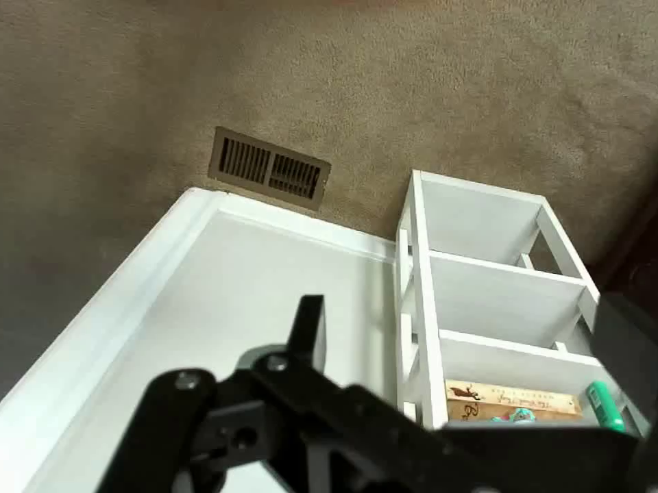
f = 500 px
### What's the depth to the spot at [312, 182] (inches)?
Looks like 47.1 inches.

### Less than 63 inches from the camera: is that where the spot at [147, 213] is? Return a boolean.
True

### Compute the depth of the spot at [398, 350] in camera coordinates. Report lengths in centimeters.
That's 89.4 centimeters.

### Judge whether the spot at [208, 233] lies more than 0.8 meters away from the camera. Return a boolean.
True

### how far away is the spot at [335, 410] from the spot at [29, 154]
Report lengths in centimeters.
Roughly 134.4 centimeters.

